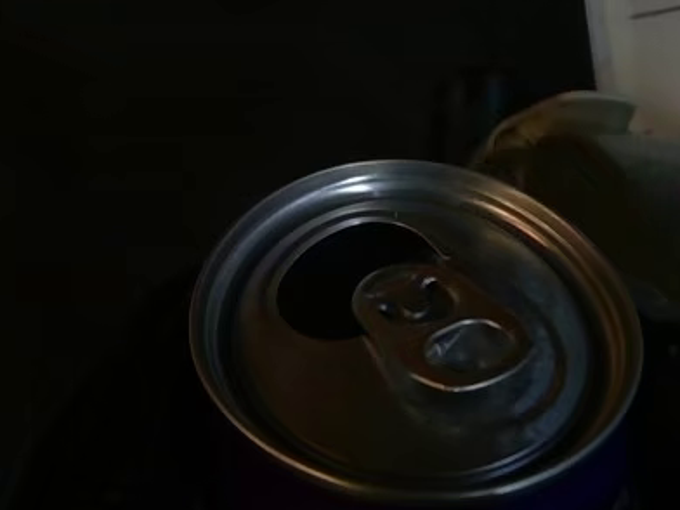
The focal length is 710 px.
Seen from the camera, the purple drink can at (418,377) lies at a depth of 0.070 m.
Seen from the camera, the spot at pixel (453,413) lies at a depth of 0.069 m.
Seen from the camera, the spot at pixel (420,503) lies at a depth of 0.063 m.
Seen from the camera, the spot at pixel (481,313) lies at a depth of 0.076 m.
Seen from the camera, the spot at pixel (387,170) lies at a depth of 0.089 m.
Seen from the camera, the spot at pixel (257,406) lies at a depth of 0.070 m.
